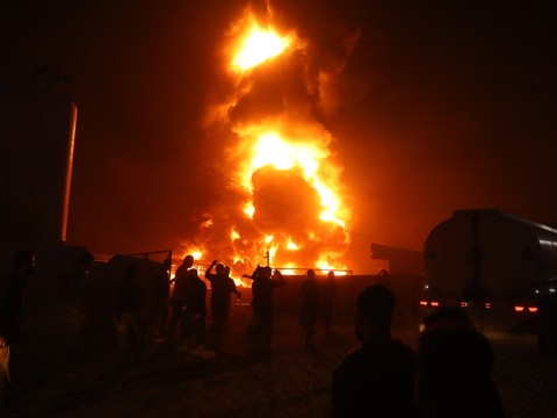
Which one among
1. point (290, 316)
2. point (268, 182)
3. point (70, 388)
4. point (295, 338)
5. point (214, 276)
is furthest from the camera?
point (268, 182)

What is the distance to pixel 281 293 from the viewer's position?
1011 inches

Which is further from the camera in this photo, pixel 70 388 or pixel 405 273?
pixel 405 273

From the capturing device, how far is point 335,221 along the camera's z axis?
1735 inches

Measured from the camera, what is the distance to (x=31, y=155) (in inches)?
879

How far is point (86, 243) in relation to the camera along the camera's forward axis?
170 feet

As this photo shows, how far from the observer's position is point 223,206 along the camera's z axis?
45.5 metres

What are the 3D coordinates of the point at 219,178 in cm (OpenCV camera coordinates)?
(-520, -273, 4671)

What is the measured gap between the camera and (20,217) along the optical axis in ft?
62.2

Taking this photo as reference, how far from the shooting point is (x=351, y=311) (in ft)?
83.7

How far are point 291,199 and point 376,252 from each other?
26.5ft

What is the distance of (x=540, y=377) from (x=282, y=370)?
489 cm

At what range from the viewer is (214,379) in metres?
9.36

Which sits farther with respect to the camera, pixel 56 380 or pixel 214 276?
pixel 214 276

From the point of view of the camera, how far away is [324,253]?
42340 mm

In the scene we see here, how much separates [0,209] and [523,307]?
1652 cm

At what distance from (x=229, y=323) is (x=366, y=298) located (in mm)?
16485

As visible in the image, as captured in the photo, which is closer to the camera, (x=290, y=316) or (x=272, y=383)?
(x=272, y=383)

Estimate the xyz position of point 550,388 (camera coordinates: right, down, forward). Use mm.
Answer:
(4682, 3084, 8931)

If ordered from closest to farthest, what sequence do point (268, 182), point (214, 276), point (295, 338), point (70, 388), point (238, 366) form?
point (70, 388) < point (238, 366) < point (214, 276) < point (295, 338) < point (268, 182)

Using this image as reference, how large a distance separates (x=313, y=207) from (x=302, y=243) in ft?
10.4

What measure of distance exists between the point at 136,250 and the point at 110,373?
45.6m

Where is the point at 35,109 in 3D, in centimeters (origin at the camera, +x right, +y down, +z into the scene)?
(-1047, -428, 2282)
